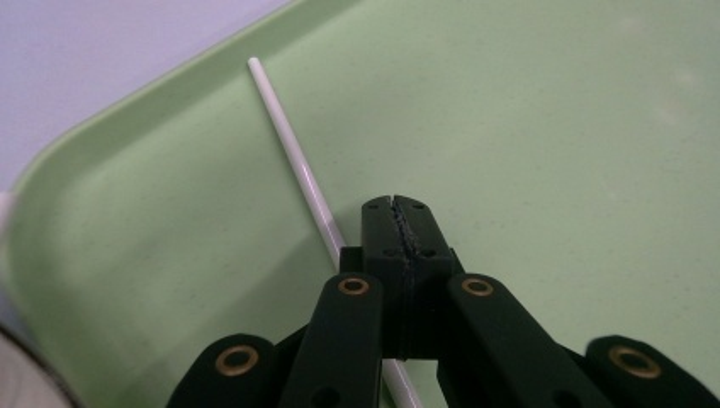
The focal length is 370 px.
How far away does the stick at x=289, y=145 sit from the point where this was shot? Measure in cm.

approx. 12.7 cm

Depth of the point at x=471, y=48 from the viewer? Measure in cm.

approx. 15.2 cm

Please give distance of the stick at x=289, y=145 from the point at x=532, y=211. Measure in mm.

approx. 87 mm

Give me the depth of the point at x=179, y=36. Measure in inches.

approx. 5.7 in

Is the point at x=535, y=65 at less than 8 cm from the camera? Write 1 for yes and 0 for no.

0

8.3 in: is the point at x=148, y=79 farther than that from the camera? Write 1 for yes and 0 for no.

0

